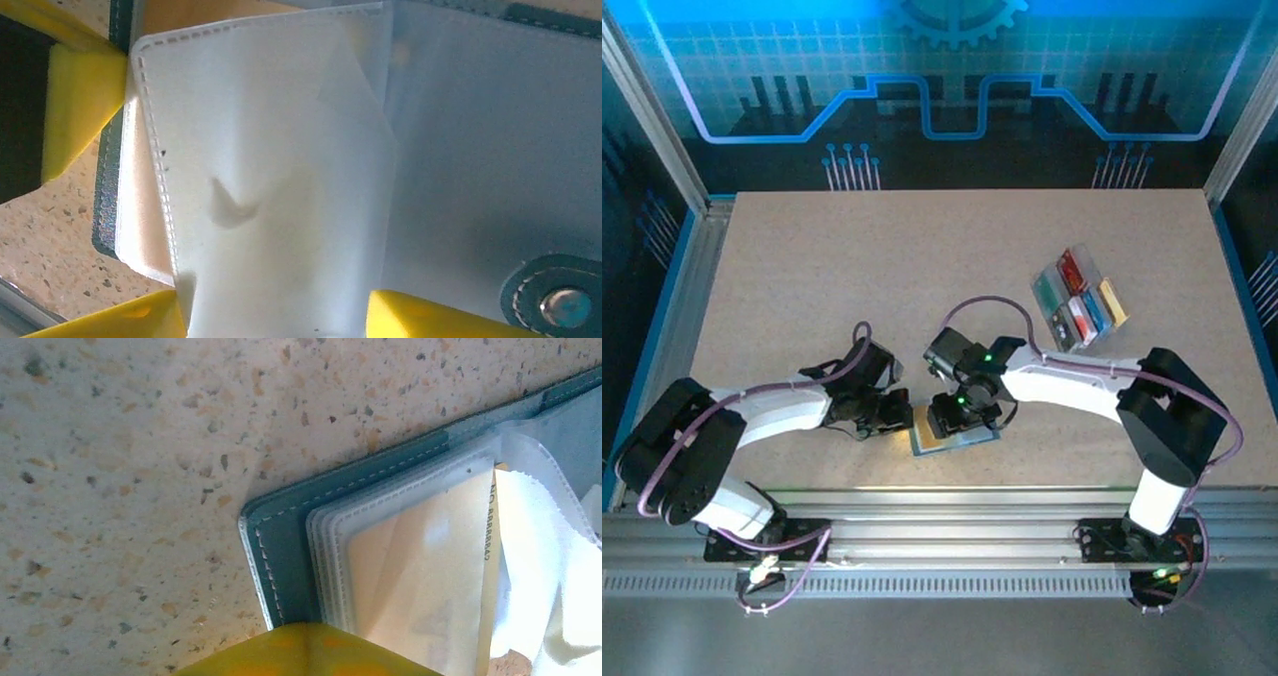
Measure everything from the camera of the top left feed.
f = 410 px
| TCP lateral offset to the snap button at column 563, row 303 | 7 cm to the right |
